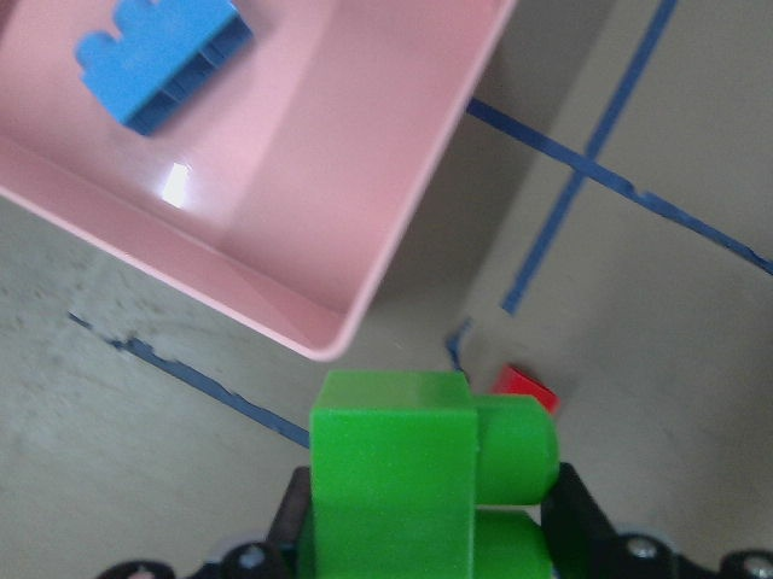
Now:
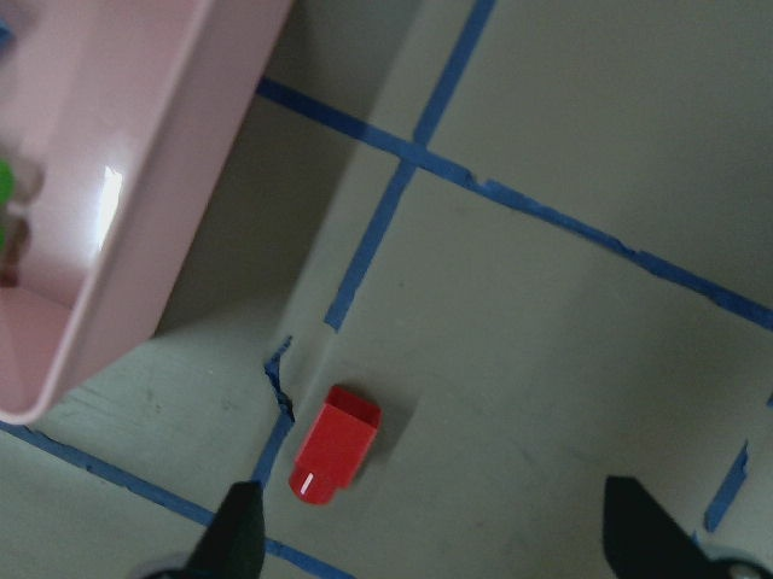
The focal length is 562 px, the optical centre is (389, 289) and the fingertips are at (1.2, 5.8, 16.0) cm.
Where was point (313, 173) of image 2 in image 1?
[499, 176]
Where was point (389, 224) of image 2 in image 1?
[561, 225]
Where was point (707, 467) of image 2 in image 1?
out of view
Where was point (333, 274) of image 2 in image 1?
[511, 265]
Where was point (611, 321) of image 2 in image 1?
[744, 320]
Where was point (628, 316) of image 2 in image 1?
[758, 316]
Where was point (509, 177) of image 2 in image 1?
[663, 191]
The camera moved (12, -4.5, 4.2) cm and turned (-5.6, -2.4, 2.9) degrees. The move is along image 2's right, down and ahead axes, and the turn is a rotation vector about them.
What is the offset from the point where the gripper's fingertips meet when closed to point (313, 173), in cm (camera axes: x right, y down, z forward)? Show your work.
In image 1: (499, 176)
Lens distortion: small
Without the rotation = (499, 176) rotated by (5.6, 2.4, -2.9) degrees = (519, 110)
Disparity in x = 519 − 313 = 206 px
Pixels from centre = 519 − 389 = 130 px
Depth = (focal length × move right − pixels from centre × move ahead) / disparity = (562 × 12 − 130 × 4.2) / 206 = (6744 − 546) / 206 = 6198 / 206 = 30.1 cm
Right of the camera = (x − centre x) × depth / focal length = (313 − 389) × 30.1 / 562 = -4.1 cm
Down from the camera = (y − centre y) × depth / focal length = (173 − 289) × 30.1 / 562 = -6.2 cm
From the fingertips = (right, down, depth) − fingertips = (-4.1, -6.2, 30.1) − (1.2, 5.8, 16.0) = (-5.3, -12.0, 14.1) cm
Between the fingers? no
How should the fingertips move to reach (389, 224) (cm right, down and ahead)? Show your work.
In image 1: (561, 225)
Lens distortion: small
Without the rotation = (561, 225) rotated by (5.6, 2.4, -2.9) degrees = (585, 158)
Disparity in x = 585 − 389 = 196 px
Pixels from centre = 585 − 389 = 196 px
Depth = (focal length × move right − pixels from centre × move ahead) / disparity = (562 × 12 − 196 × 4.2) / 196 = (6744 − 823.2) / 196 = 5920.8 / 196 = 30.2 cm
Right of the camera = (x − centre x) × depth / focal length = (389 − 389) × 30.2 / 562 = 0.0 cm
Down from the camera = (y − centre y) × depth / focal length = (224 − 289) × 30.2 / 562 = -3.5 cm
From the fingertips = (right, down, depth) − fingertips = (0.0, -3.5, 30.2) − (1.2, 5.8, 16.0) = (-1.2, -9.3, 14.2) cm
Between the fingers? no
